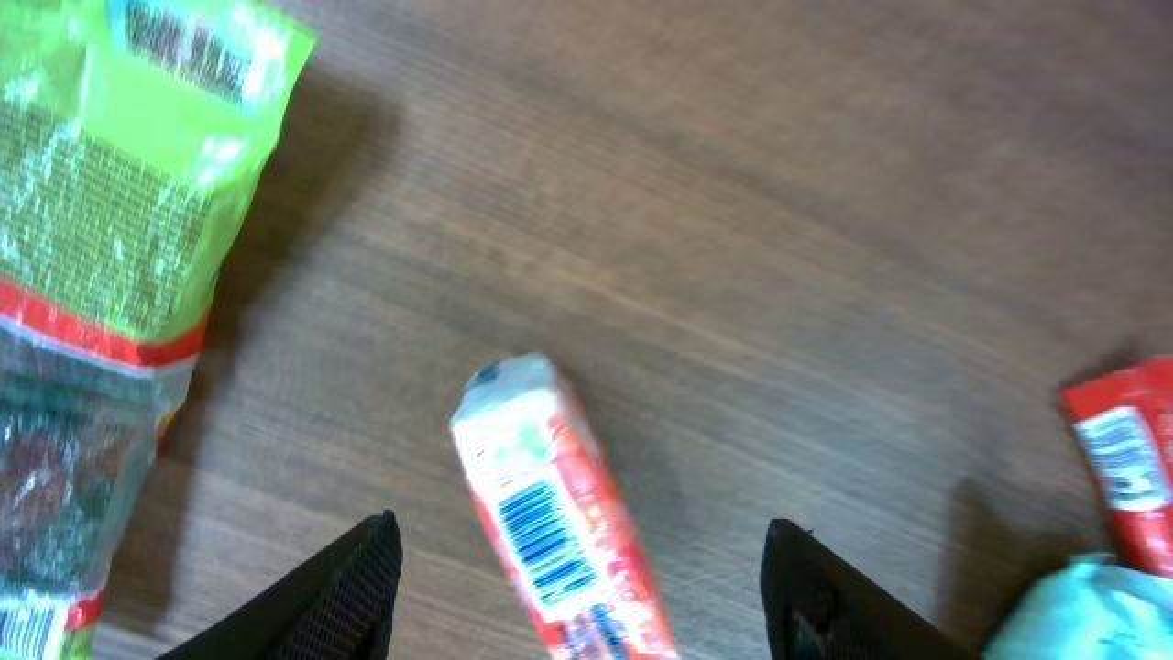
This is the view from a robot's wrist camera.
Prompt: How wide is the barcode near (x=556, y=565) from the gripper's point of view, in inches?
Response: About 0.5 inches across.

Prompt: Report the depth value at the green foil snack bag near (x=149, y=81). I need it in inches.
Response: I'd say 5.3 inches.

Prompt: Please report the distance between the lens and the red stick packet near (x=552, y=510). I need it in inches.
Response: Roughly 4.8 inches.

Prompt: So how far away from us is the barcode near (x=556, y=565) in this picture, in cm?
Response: Approximately 12.2 centimeters.

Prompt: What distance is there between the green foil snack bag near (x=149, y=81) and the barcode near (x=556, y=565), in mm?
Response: roughly 142 millimeters

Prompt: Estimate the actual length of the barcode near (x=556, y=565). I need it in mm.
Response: Estimated 24 millimeters.

